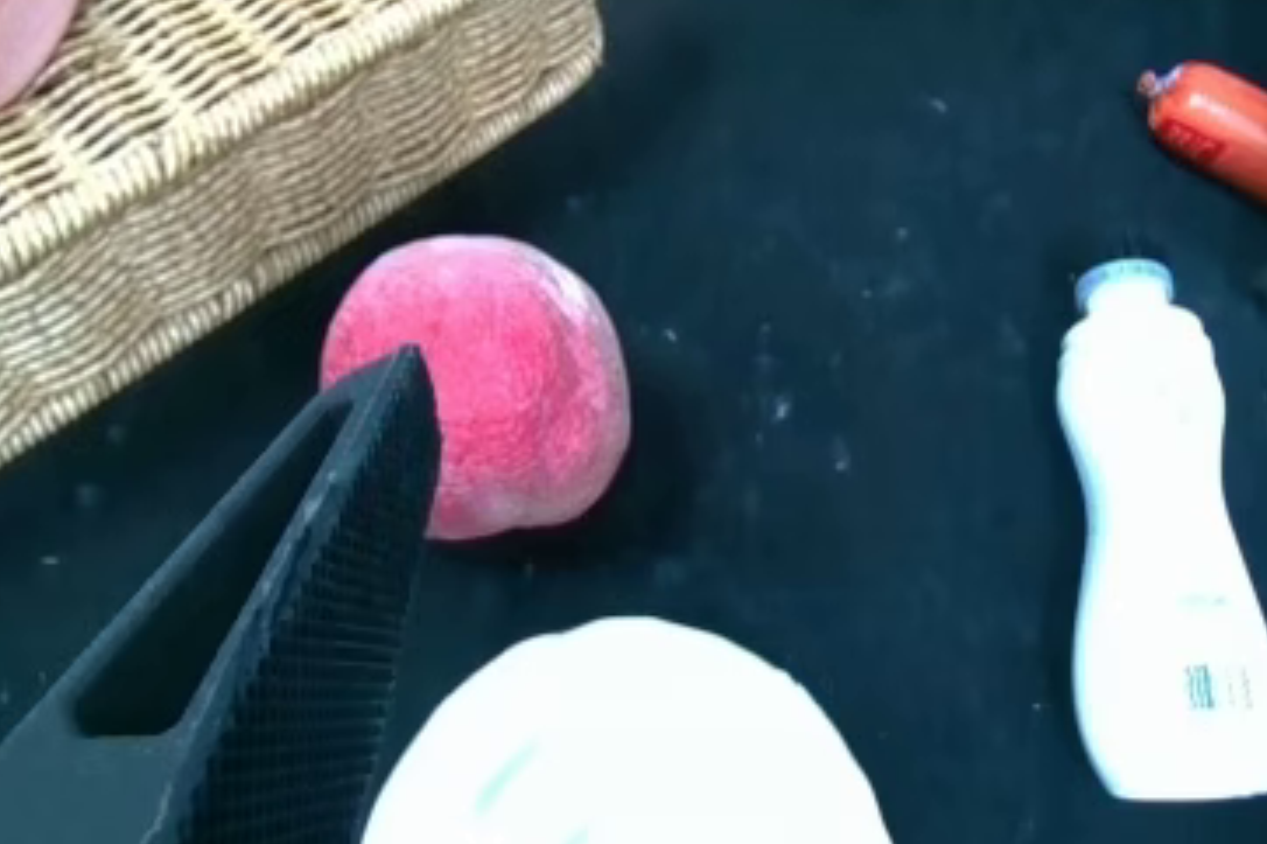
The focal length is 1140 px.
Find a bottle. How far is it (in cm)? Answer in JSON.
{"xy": [1177, 674], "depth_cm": 25.5}
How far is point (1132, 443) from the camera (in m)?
0.281
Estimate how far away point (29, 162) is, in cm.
28.8
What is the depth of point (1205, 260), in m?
0.345
